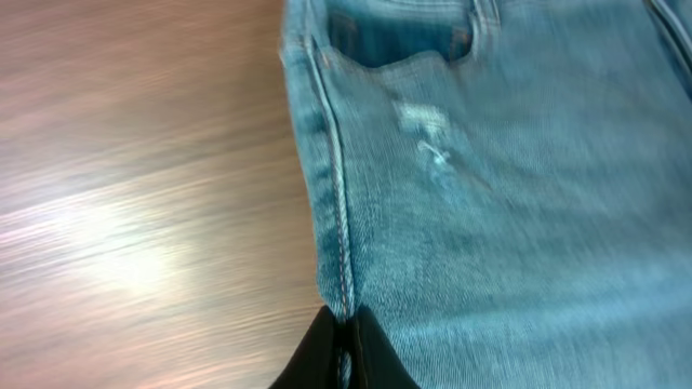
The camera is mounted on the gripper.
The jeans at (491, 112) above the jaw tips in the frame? yes
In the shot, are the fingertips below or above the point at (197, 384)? above
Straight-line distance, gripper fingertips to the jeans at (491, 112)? 18.2 centimetres
